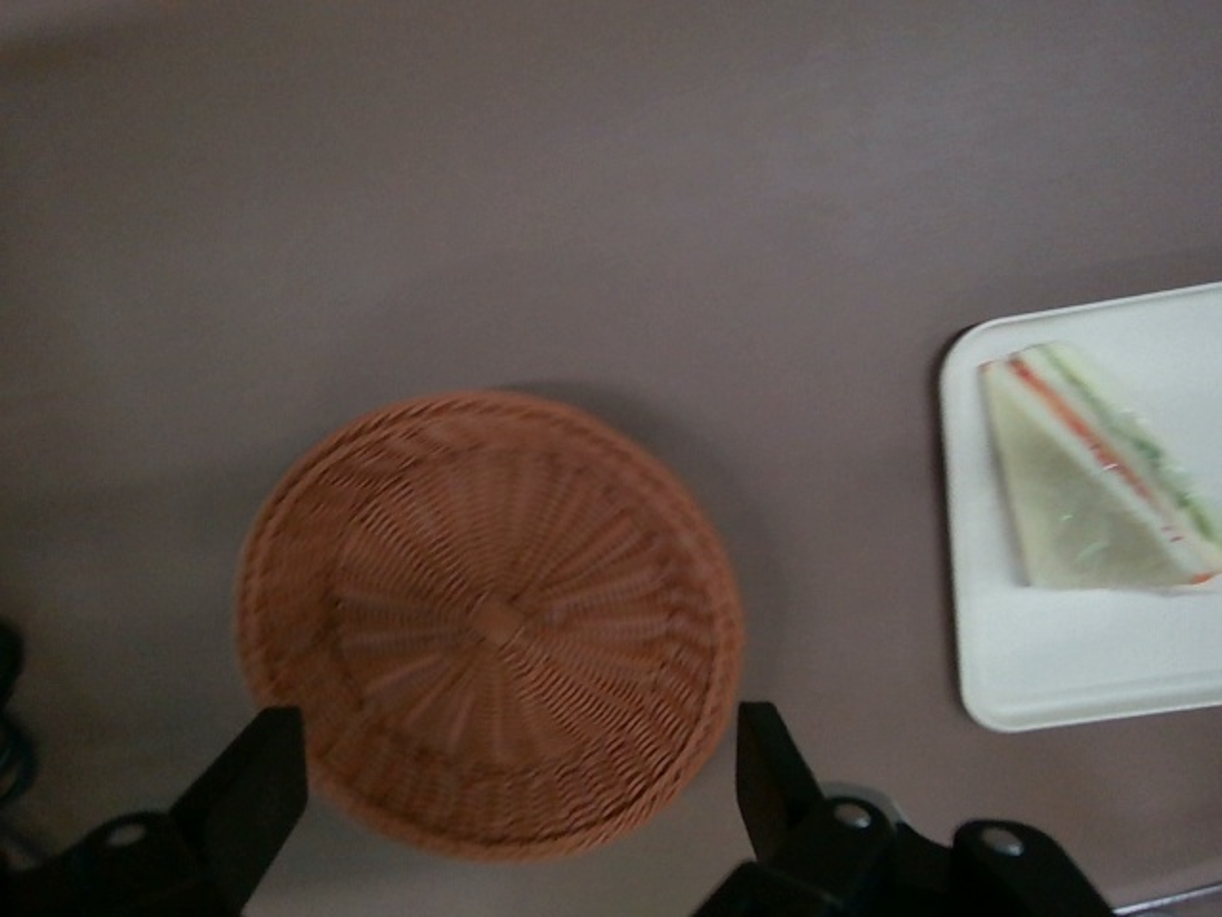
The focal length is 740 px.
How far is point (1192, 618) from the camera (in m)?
0.46
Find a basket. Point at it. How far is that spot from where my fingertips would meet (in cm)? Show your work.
Where the fingertips would meet: at (561, 705), depth ≈ 16.3 cm
Basket: at (489, 600), depth ≈ 46.6 cm
Ahead = object depth − fingertip depth = 46.6 − 16.3 = 30.3 cm
Right of the fingertips ≈ -6.7 cm
Down from the fingertips ≈ 3.1 cm
Straight-line distance = √(ahead² + right² + down²) = √(30.3² + (-6.7)² + 3.1²) = 31.2 cm
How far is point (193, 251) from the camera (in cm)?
43.1
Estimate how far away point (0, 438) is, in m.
0.46
